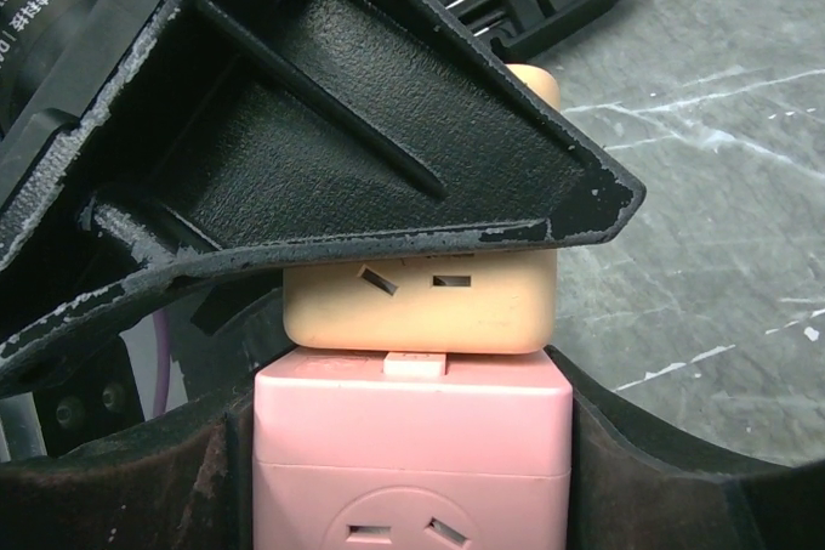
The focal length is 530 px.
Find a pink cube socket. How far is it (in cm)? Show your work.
Pixel: (410, 478)
Edges: (254, 465), (569, 465)
Apparent span = 569 - 254 = 315 px
True span: about 5.8 cm
Distance = focal length * true span / apparent span = 530 * 5.8 / 315 = 9.8 cm
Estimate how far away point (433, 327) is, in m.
0.10
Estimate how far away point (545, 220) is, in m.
0.09
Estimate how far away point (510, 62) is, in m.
0.34
